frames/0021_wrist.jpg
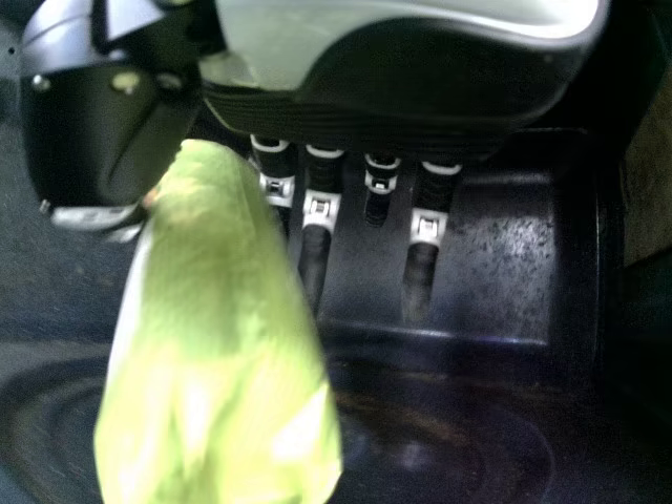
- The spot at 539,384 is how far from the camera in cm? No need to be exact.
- 22 centimetres or so.
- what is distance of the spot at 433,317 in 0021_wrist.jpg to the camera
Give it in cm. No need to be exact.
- 29 centimetres or so.
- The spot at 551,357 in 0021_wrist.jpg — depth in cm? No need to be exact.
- Approximately 23 centimetres.
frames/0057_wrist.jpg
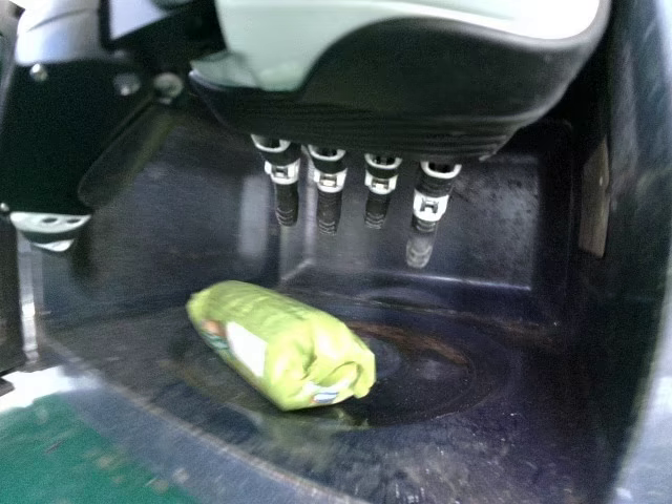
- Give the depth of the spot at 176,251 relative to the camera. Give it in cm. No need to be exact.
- Depth: 30 centimetres.
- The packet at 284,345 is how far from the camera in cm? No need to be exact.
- Looks like 18 centimetres.
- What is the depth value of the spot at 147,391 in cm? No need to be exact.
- The depth is 16 centimetres.
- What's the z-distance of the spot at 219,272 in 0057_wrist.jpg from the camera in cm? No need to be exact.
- About 34 centimetres from the camera.
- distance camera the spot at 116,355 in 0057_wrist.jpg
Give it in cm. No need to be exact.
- Approximately 19 centimetres.
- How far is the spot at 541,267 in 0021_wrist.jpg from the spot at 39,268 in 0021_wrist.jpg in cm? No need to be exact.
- Approximately 33 centimetres.
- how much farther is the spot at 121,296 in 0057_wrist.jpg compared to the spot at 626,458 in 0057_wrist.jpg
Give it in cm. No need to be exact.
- 19 centimetres.
